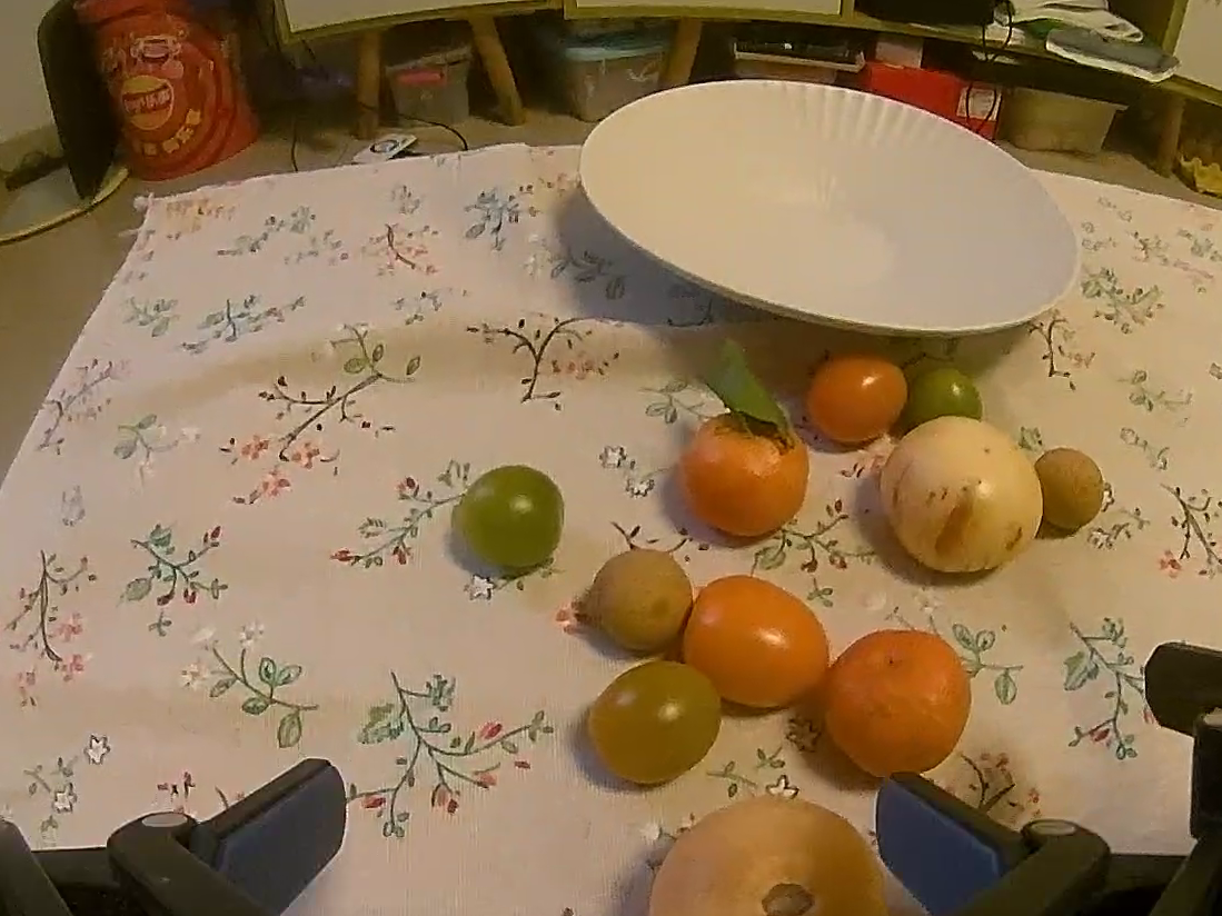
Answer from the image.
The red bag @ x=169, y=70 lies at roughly 93.6cm from the camera.
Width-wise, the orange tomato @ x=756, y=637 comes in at 3.7cm.
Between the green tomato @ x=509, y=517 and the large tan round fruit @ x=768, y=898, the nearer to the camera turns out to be the large tan round fruit.
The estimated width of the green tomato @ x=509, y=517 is 3.0cm.
